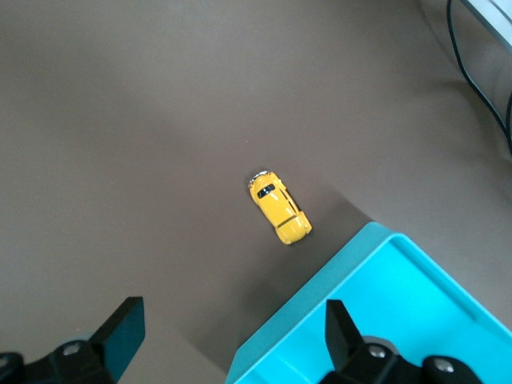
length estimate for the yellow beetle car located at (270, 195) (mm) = 110
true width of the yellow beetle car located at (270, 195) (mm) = 44
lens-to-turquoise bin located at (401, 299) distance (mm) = 453
